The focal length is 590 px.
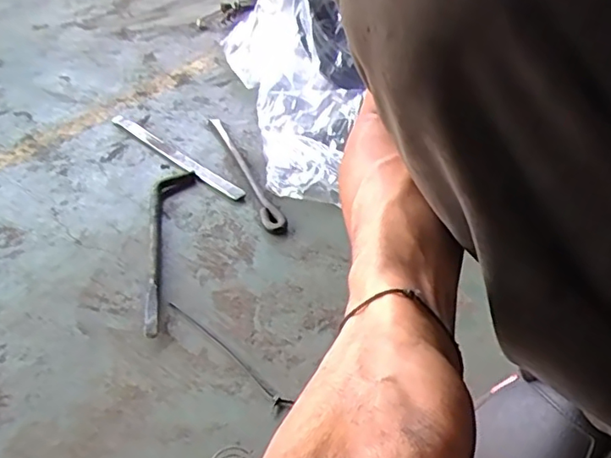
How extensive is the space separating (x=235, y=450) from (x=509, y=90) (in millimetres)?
362

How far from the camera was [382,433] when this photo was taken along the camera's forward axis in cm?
15.6

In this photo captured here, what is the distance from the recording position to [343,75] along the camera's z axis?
2.747ft

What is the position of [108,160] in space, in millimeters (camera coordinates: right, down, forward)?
(-274, -95, 816)

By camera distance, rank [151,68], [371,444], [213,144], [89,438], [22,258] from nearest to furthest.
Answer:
1. [371,444]
2. [89,438]
3. [22,258]
4. [213,144]
5. [151,68]

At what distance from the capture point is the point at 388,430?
155mm

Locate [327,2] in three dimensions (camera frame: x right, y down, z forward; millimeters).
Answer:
(33, -333, 858)

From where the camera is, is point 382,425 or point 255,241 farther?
point 255,241

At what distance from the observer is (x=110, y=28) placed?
123.5cm

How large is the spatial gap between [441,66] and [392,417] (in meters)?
0.114

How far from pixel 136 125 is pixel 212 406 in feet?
1.718

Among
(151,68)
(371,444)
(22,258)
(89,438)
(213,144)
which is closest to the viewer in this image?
(371,444)

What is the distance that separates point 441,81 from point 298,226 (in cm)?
50.3

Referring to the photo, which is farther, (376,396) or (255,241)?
(255,241)

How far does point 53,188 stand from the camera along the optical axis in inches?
29.85

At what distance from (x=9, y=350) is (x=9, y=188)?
0.290 metres

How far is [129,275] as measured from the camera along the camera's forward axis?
622mm

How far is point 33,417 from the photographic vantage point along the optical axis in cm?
49.0

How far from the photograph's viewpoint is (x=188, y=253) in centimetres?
65.5

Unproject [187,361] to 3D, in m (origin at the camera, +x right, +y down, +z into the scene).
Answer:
(-0.109, 0.122, 0.540)

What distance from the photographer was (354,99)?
31.71 inches

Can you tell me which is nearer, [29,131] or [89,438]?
[89,438]

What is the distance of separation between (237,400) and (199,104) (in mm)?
578
